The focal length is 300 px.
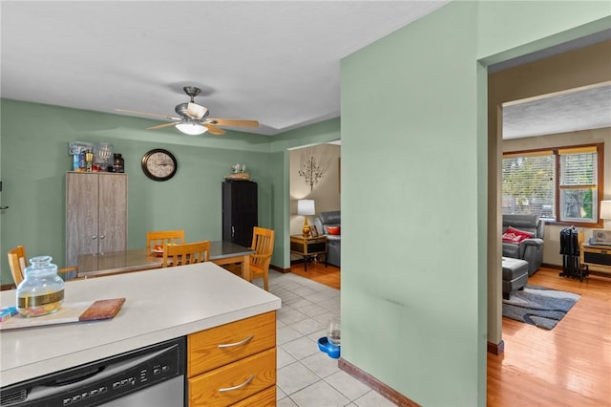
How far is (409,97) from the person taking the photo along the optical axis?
6.37 feet

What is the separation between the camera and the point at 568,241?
16.5 feet

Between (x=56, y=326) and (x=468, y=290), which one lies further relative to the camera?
(x=468, y=290)

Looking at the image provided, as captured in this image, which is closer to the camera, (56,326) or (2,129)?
(56,326)

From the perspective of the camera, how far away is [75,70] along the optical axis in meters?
2.69

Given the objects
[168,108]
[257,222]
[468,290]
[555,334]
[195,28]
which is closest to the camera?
[468,290]

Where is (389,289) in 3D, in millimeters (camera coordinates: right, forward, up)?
(579, 2078, -599)

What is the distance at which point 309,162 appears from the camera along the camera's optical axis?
6508mm

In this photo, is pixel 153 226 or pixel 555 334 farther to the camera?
pixel 153 226

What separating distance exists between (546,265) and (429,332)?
5508mm

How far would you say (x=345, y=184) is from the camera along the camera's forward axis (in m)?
2.43

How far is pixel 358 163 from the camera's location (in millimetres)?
2316

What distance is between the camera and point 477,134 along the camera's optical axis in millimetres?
1613

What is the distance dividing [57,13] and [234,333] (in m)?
2.21

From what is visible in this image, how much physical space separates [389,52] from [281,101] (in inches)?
71.2

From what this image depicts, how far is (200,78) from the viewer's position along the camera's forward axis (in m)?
2.89

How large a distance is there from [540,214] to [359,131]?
572cm

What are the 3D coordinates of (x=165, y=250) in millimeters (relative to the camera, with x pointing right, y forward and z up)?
(-1237, 2650, -418)

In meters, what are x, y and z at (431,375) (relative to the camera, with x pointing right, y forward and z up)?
(0.77, 1.83, -1.05)

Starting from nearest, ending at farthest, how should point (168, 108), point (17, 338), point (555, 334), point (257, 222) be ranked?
point (17, 338)
point (555, 334)
point (168, 108)
point (257, 222)

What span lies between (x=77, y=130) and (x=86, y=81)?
126cm

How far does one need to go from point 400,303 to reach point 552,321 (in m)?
2.53

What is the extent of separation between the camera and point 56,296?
109 cm
